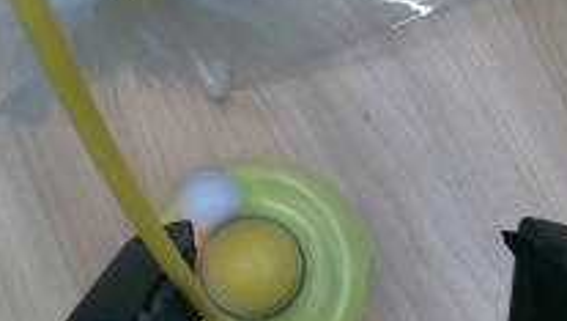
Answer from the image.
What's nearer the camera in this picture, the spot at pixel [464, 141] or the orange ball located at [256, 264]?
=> orange ball located at [256, 264]
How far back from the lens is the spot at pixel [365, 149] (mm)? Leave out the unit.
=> 282
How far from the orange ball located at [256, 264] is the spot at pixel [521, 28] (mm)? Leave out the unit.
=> 195
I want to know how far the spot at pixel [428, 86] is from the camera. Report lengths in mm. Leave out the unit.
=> 293
